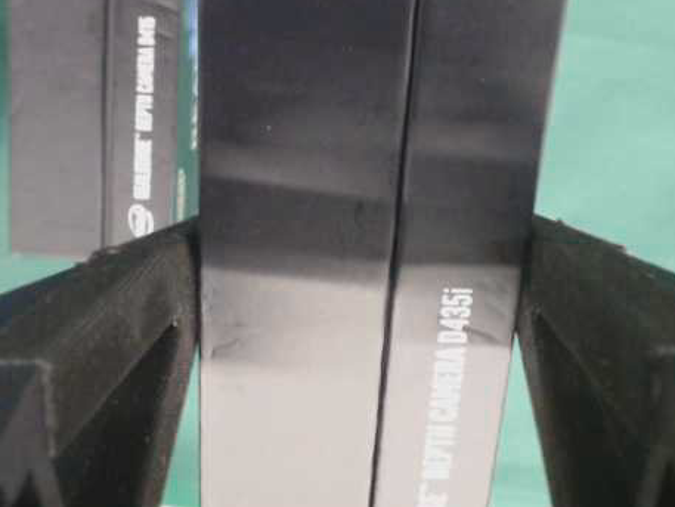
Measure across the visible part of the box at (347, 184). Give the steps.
Physical size ≈ 4.9 cm
Opposite edges: (201, 184), (536, 184)
Size in pixels = 536 − 201 = 335 px
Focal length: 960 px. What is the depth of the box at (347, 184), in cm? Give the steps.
Depth = focal length × physical size ÷ size in pixels = 960 × 4.9 ÷ 335 = 14.0 cm
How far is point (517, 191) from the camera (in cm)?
14.1
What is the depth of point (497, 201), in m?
0.142
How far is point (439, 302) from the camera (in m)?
0.149
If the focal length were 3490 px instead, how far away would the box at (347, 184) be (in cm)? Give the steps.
Depth = focal length × physical size ÷ size in pixels = 3490 × 4.9 ÷ 335 = 51.0 cm
